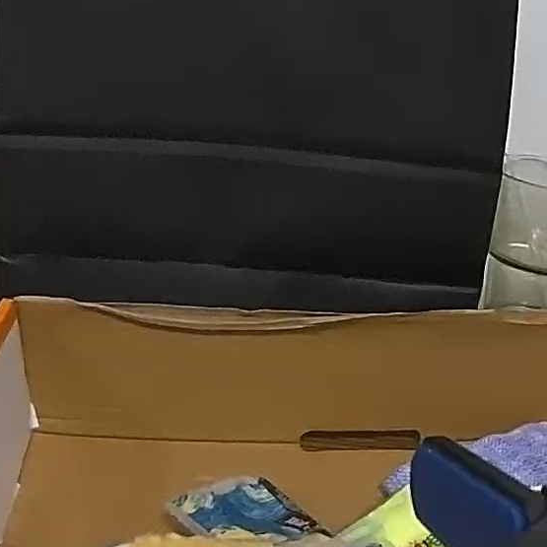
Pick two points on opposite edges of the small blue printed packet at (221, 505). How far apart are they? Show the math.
Actual span: about 5.5 cm
Opposite edges: (170, 501), (305, 512)
Span in the image = sqrt((305 - 170)^2 + (512 - 501)^2) = 135 px
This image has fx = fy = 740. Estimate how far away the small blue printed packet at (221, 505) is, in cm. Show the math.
Depth = focal length * actual span / span in the image = 740 * 5.5 / 135 = 30.1 cm
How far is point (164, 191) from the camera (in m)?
0.372
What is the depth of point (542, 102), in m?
0.440
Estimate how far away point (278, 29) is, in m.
0.338
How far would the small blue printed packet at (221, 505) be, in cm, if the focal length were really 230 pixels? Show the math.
Depth = focal length * actual span / span in the image = 230 * 5.5 / 135 = 9.4 cm
